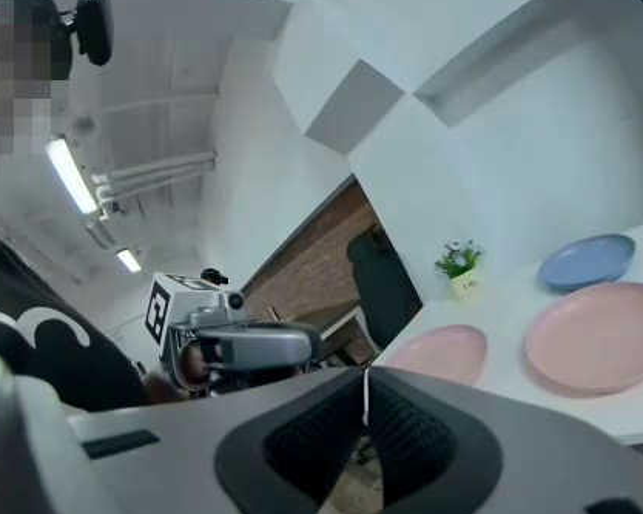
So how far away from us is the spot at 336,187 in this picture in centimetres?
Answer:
123.9
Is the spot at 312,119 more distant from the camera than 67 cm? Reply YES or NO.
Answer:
YES
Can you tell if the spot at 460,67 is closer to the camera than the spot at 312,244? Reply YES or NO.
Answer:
YES
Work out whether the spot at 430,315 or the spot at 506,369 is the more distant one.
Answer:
spot at 430,315
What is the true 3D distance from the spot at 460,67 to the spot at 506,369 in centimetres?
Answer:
95.6
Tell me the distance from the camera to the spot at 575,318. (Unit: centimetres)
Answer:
25.5
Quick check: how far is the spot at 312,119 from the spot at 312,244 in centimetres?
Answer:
107.8
